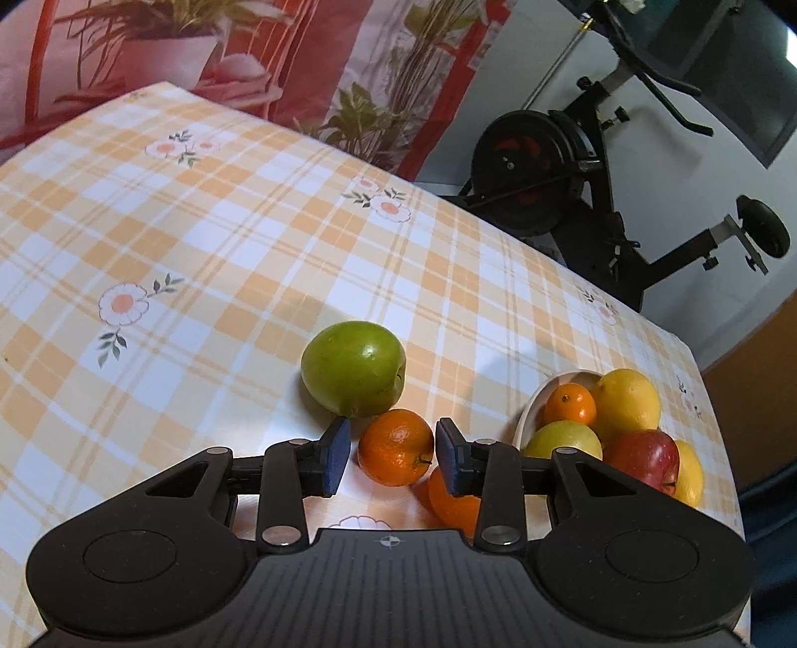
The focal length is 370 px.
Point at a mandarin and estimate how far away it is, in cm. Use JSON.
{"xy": [396, 454], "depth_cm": 15.0}
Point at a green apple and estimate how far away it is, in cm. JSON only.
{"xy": [354, 368], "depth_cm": 15.4}
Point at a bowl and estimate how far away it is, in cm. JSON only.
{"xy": [536, 402], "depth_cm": 20.7}
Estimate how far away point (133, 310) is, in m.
0.16
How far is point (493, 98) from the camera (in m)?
1.19
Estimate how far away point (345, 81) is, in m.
0.57
